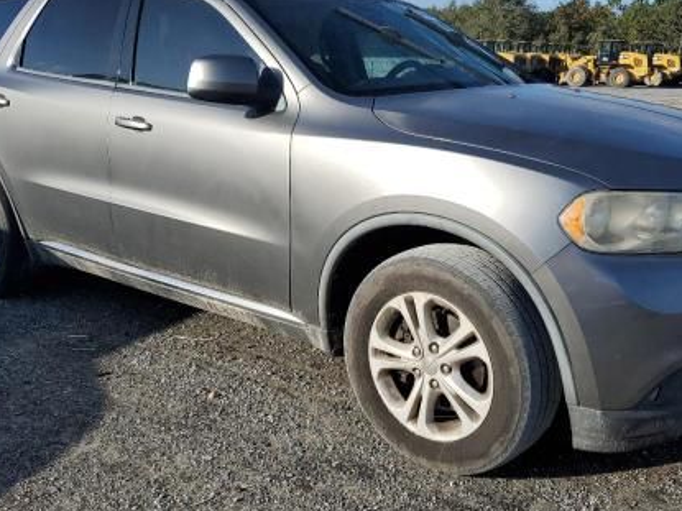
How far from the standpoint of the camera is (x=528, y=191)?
282 centimetres

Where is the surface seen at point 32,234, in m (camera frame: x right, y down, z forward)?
(-1.68, -0.12, 4.82)

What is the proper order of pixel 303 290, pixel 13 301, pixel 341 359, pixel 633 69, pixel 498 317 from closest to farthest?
1. pixel 498 317
2. pixel 303 290
3. pixel 341 359
4. pixel 13 301
5. pixel 633 69

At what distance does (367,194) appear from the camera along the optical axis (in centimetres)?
319

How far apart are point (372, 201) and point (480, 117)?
509 millimetres

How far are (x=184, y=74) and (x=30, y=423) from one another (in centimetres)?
163

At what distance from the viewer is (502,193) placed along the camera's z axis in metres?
2.86

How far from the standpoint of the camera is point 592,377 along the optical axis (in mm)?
2788

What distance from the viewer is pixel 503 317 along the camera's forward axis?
285cm

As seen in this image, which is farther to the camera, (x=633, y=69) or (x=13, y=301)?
(x=633, y=69)

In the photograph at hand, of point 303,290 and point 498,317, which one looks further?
point 303,290

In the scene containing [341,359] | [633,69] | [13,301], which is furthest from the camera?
[633,69]

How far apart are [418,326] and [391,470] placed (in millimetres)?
546

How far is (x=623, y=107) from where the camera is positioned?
11.9ft

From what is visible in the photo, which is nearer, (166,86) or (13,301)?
(166,86)

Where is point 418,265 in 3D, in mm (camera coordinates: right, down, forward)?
(270, 34, 3047)

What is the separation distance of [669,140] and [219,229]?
1840 millimetres

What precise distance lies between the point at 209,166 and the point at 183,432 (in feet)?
3.60

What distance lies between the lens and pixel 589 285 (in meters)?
2.72

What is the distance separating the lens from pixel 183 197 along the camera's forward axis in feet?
12.6

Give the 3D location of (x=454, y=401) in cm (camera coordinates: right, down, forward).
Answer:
(40, 51, 307)

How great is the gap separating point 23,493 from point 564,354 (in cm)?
189

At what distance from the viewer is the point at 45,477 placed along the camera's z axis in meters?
3.17
